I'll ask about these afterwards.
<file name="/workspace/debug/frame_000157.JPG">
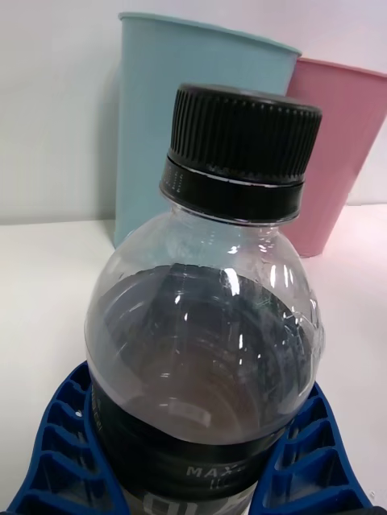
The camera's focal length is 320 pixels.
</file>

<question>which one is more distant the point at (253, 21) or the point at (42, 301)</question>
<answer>The point at (253, 21).</answer>
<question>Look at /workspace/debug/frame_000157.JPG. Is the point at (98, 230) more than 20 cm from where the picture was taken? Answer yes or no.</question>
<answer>Yes.</answer>
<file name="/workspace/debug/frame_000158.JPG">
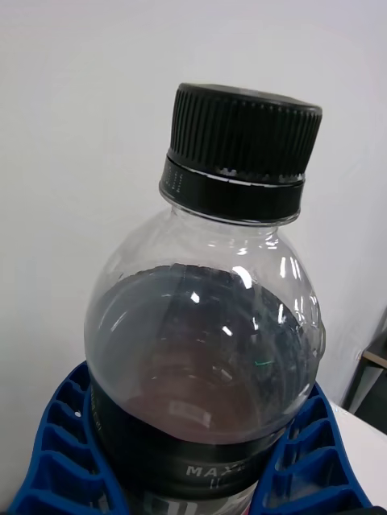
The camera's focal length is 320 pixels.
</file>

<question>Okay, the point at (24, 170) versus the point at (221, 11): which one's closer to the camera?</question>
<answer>The point at (24, 170).</answer>
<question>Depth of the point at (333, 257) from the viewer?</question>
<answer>54.6 cm.</answer>
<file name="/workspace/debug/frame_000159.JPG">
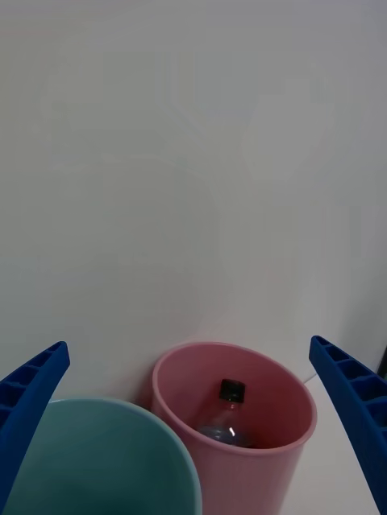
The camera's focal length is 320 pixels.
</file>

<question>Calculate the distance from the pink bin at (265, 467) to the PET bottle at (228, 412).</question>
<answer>15.4 cm.</answer>
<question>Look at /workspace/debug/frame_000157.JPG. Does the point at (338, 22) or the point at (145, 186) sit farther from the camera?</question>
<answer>The point at (338, 22).</answer>
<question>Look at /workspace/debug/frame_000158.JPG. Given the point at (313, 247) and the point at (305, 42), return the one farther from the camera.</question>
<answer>The point at (313, 247).</answer>
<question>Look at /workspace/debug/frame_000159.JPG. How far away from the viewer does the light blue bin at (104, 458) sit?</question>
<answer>26.6 cm.</answer>
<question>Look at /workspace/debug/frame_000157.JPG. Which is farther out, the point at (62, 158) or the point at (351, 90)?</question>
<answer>The point at (62, 158).</answer>
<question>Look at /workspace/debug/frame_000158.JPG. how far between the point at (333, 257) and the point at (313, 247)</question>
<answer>9.8 cm.</answer>
